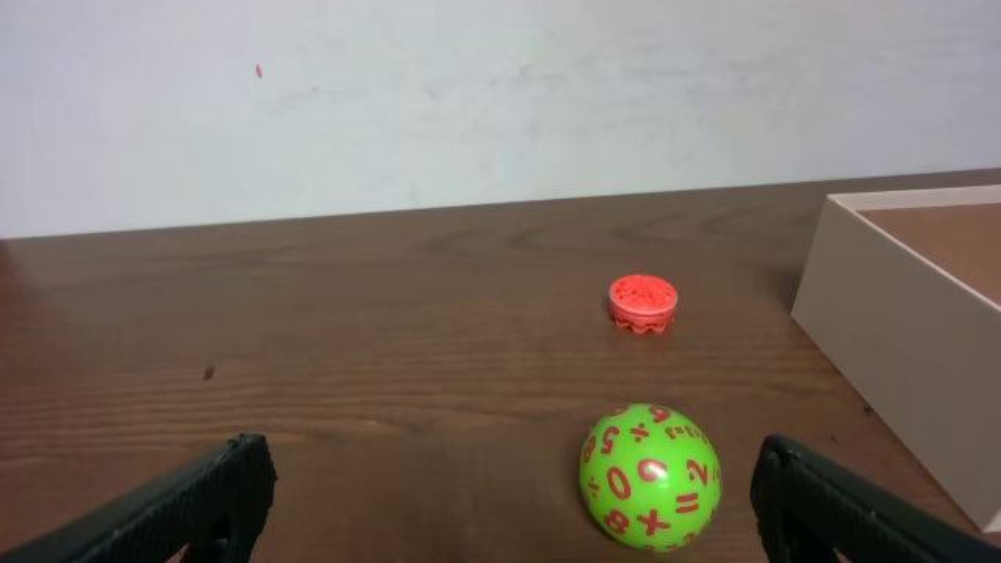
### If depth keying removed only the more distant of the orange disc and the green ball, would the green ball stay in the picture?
yes

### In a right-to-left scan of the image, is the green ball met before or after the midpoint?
before

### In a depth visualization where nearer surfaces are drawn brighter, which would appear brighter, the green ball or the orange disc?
the green ball

